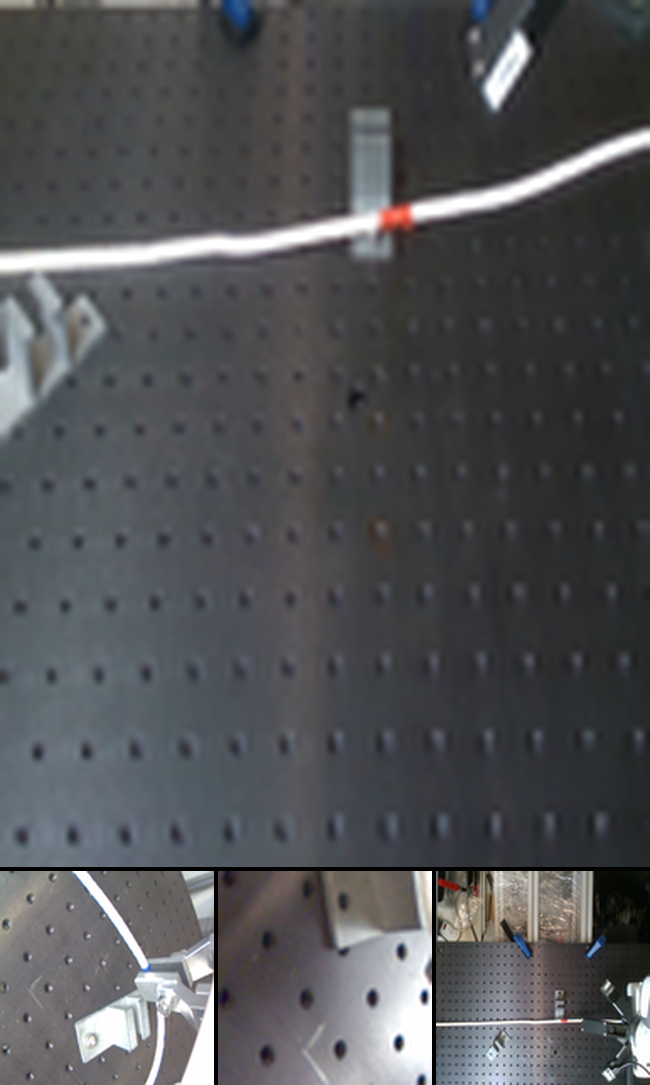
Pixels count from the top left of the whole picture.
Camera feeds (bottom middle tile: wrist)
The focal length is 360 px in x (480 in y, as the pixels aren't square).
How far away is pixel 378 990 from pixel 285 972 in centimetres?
4.8

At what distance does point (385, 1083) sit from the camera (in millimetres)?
175

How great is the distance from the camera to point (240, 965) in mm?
139

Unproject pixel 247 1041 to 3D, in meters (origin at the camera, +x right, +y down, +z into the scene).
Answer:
(-0.031, 0.019, 0.141)

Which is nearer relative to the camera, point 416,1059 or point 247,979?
point 247,979

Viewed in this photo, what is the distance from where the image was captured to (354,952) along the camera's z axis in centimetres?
16.4

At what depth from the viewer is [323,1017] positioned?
15.7 cm

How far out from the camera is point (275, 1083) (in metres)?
0.147

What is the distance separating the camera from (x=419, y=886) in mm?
138

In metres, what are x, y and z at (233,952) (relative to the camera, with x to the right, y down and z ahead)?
(-0.035, -0.007, 0.137)

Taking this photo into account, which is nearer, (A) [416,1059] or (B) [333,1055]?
(B) [333,1055]

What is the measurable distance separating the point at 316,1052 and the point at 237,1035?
3.6 cm

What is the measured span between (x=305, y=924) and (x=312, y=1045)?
0.039 metres

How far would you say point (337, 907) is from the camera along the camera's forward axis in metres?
0.155

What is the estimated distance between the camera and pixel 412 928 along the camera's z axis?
0.151 meters

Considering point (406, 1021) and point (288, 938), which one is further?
point (406, 1021)

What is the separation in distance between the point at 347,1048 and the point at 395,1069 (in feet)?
0.101
